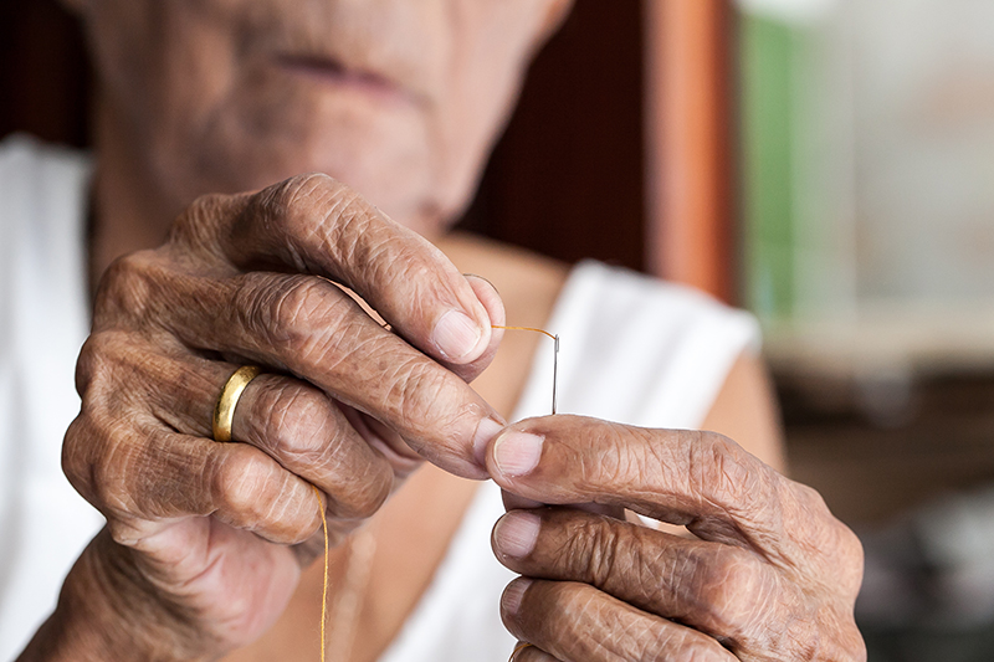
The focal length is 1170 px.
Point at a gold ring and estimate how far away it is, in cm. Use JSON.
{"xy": [231, 400], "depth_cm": 24.8}
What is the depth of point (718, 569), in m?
0.239
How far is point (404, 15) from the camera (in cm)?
36.8
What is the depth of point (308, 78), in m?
0.360
